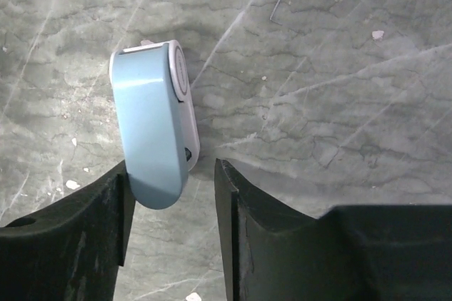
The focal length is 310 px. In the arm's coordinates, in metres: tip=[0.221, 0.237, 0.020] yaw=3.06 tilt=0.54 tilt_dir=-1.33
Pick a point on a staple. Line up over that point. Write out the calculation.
Staple: at (271, 19)
Going straight down, the gripper lands at: (175, 167)
Gap right in the image ≈ 0.040 m
Gap up in the image ≈ 0.067 m
Image right, in the arm's axes = (cos(yaw), sin(yaw)) = (cos(3.06), sin(3.06)) = (-0.997, 0.082)
Image up, in the arm's axes = (-sin(yaw), cos(yaw)) = (-0.082, -0.997)
Move = gap right · image right + gap up · image up = 0.040 · (-0.997, 0.082) + 0.067 · (-0.082, -0.997) = (-0.045, -0.064) m
Goal = tip + move = (0.221, 0.237) + (-0.045, -0.064) = (0.176, 0.173) m
Length of the move = √((-0.045)² + (-0.064)²) = 0.078 m
Lined up before moving (within 0.02 m)? 0.078 ≥ 0.02, so no
